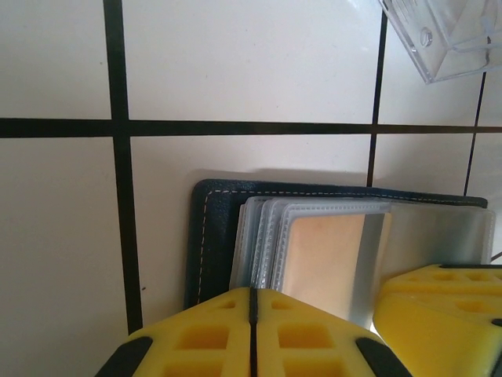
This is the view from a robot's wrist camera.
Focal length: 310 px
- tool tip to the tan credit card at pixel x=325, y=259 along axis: 0.017 metres
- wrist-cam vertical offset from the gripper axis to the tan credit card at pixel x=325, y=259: 0.003 metres up
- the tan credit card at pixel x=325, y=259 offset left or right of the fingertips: 0.025 metres to the right
